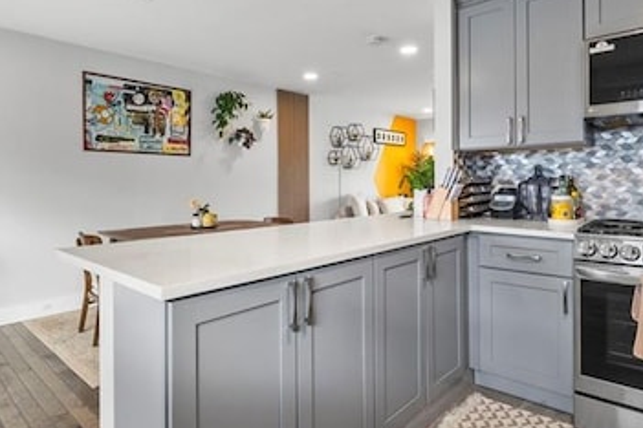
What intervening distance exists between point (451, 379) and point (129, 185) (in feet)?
11.6

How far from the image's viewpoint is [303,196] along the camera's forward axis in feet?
21.2

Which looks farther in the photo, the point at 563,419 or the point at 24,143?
the point at 24,143

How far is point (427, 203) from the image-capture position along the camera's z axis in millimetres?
2781

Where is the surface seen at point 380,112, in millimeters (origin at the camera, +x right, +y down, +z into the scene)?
(1025, -1860, 7692)

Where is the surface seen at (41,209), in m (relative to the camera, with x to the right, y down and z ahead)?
(-2.49, -0.06, 3.80)

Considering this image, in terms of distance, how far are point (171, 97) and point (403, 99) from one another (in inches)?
146

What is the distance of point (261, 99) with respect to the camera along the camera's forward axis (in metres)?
5.68

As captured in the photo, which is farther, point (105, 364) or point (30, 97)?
point (30, 97)

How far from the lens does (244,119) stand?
5473 millimetres

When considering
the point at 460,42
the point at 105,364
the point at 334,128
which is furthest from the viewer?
the point at 334,128

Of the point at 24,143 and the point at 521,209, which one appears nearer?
the point at 521,209

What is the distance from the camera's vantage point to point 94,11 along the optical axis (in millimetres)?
3073

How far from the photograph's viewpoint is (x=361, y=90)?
6108 millimetres

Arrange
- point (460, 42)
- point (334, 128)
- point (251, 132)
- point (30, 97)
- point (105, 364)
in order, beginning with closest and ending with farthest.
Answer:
point (105, 364) → point (460, 42) → point (30, 97) → point (251, 132) → point (334, 128)

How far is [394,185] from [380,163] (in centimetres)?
62

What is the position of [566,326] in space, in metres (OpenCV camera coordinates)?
(1.18, 0.53, 2.23)

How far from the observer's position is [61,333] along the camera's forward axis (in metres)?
3.45

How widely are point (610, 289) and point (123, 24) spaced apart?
3.69m

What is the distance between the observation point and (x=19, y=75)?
3549mm

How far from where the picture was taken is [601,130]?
2614mm

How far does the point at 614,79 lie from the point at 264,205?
432cm

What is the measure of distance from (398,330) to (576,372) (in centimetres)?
93
